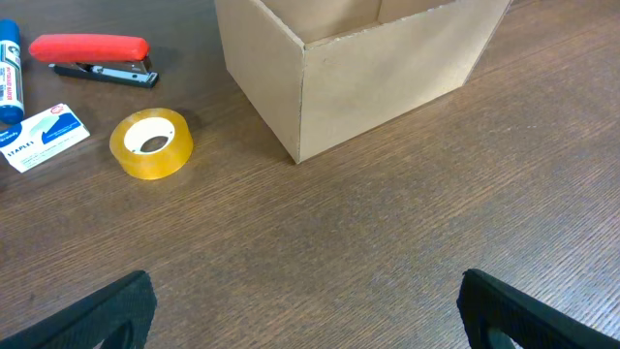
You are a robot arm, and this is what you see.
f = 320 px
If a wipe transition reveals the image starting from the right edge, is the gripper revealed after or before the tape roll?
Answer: before
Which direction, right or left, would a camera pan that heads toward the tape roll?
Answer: left
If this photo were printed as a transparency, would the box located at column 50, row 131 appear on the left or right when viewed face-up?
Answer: left
